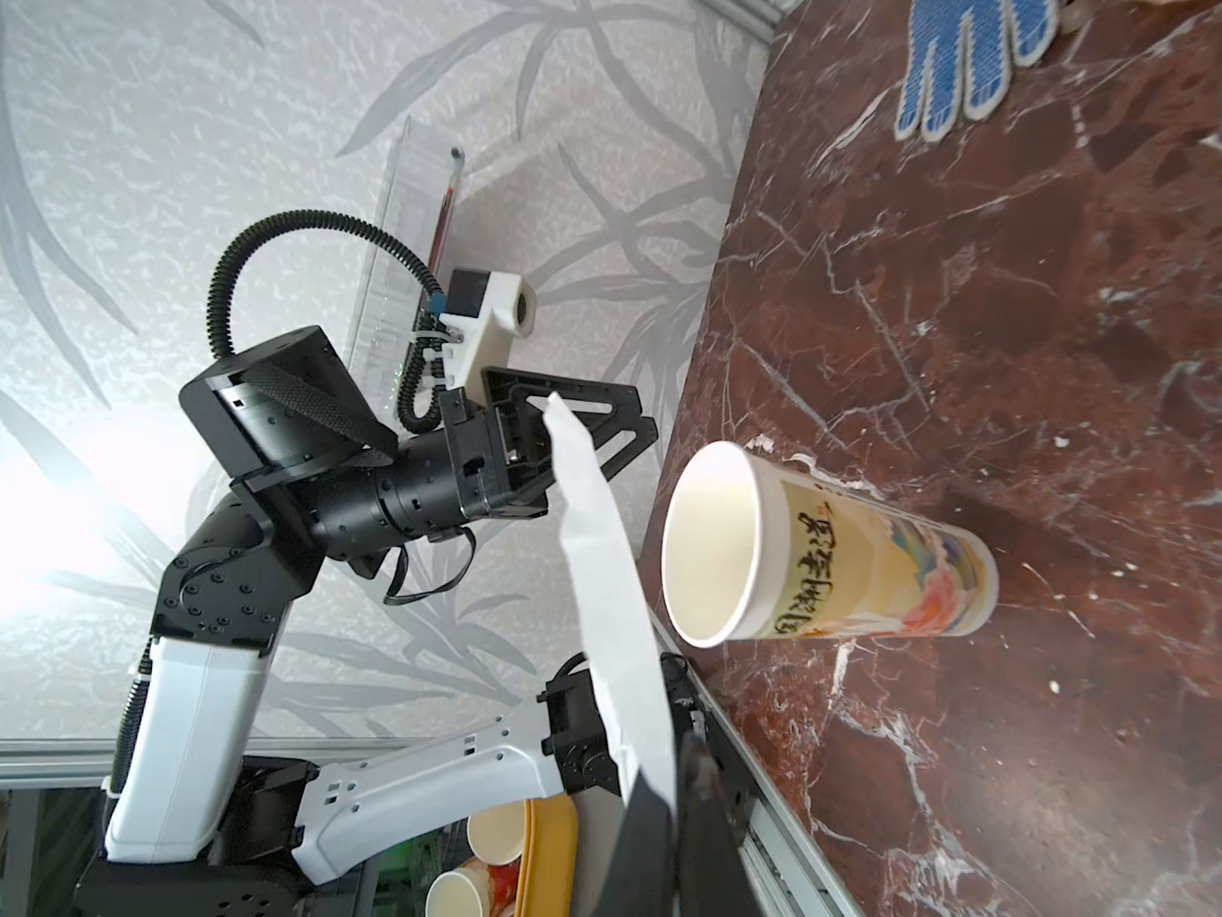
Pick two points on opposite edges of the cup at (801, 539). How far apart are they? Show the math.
True span ≈ 17.3 cm
Opposite edges: (662, 546), (970, 532)
Span in the image = √((970 - 662)² + (546 - 532)²) = 308 px
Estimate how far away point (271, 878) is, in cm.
35.2
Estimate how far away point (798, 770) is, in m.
0.393
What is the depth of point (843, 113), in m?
0.495
